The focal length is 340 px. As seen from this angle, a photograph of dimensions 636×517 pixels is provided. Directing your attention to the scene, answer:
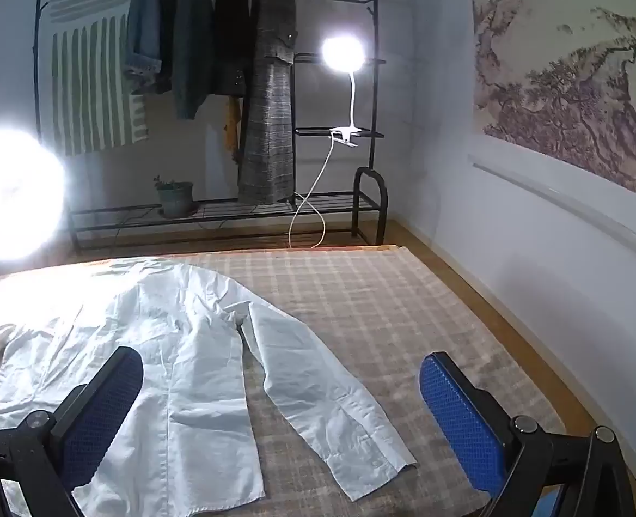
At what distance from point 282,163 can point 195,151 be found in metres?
0.671

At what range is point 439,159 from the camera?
1.500 m

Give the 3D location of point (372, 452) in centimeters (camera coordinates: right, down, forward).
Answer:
(6.6, 21.7, 33.0)

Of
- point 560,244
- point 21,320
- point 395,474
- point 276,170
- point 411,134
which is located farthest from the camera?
point 411,134

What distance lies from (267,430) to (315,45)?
161.2 centimetres

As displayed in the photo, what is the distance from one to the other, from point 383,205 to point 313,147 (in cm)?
58.2

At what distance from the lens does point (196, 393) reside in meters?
0.400

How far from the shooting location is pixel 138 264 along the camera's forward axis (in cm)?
70.6

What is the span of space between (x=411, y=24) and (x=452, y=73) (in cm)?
49.4

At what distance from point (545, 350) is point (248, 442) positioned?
39.32 inches

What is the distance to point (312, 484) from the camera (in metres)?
0.305

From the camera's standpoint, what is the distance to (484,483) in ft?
0.211

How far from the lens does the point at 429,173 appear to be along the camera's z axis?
5.271 ft

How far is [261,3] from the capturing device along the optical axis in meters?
0.812

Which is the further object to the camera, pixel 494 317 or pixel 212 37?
pixel 494 317

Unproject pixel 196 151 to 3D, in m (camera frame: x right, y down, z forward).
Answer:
(-0.607, -0.546, 1.565)

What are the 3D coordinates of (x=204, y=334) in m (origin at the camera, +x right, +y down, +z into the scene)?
(-0.176, 0.121, 0.496)

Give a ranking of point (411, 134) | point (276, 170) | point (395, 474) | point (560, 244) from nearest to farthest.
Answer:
point (395, 474) < point (560, 244) < point (276, 170) < point (411, 134)

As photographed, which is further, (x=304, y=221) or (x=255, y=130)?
(x=304, y=221)

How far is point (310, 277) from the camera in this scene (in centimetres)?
71.5

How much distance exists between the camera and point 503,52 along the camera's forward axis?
87.7cm

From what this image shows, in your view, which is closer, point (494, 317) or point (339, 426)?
point (339, 426)

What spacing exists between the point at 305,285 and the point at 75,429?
62.5 cm
